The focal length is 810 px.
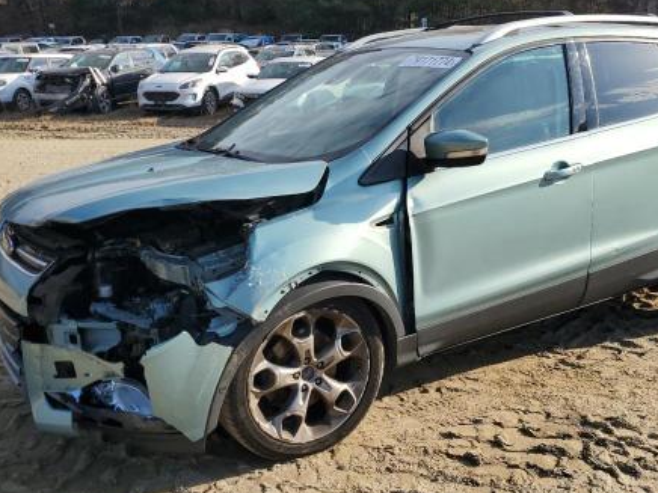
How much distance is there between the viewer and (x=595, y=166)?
4.14m

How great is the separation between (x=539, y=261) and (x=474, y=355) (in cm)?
80

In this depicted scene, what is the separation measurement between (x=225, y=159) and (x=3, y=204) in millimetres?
1077

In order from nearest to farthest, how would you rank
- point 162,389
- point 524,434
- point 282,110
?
1. point 162,389
2. point 524,434
3. point 282,110

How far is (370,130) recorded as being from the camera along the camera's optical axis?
3.74 meters

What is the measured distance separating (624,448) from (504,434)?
1.73ft

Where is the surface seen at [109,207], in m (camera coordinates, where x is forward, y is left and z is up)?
(3.32, 0.88, 0.16)

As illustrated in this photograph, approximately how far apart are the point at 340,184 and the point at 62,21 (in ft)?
225

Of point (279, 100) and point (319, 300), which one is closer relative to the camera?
point (319, 300)

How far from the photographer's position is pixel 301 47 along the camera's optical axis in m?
26.7

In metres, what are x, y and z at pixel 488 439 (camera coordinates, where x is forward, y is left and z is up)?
(3.66, -0.73, -0.88)

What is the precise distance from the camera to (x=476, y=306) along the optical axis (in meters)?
3.85

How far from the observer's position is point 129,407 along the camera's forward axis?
10.6ft

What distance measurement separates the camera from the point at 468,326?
3868 mm

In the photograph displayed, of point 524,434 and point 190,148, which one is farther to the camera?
point 190,148

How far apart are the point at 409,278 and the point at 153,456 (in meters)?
1.38

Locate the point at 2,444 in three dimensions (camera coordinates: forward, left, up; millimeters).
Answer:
(3760, 1469, -892)

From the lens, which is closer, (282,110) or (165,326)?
(165,326)

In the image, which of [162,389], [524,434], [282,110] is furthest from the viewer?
[282,110]

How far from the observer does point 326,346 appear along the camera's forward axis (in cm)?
350

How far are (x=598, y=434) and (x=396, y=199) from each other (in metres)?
1.42

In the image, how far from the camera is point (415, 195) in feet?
11.9

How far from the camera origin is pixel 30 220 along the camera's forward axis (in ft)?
11.5
